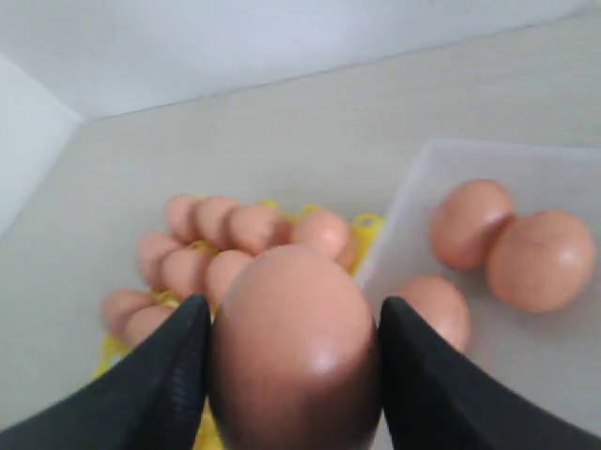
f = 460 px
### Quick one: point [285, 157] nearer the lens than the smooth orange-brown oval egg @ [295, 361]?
no

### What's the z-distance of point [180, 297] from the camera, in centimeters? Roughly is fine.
34 centimeters, roughly.

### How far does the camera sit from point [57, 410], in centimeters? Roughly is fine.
That's 7 centimeters.

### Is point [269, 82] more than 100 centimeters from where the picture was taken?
no

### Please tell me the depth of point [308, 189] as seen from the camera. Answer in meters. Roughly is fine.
Maybe 0.42 meters.

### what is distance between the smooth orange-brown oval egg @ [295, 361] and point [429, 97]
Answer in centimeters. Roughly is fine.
35 centimeters

